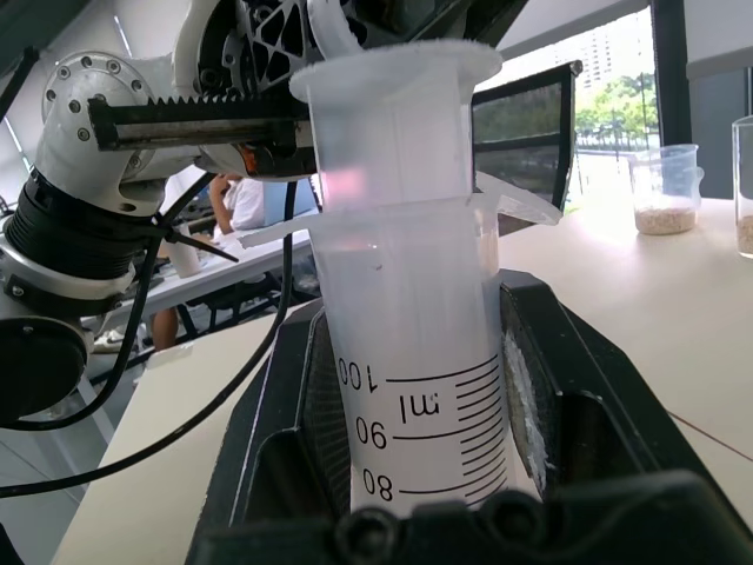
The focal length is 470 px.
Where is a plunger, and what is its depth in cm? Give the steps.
Pixel: (394, 117)
Edge pixels: (393, 46), (412, 200)
Size in the image = √((412 - 393)² + (200 - 46)²) = 155 px
True size ≈ 2.3 cm
Depth = focal length · true size / size in the image = 470 · 2.3 / 155 = 7.0 cm
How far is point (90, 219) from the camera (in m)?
0.214
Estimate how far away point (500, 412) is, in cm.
8.3
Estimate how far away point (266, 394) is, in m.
0.068
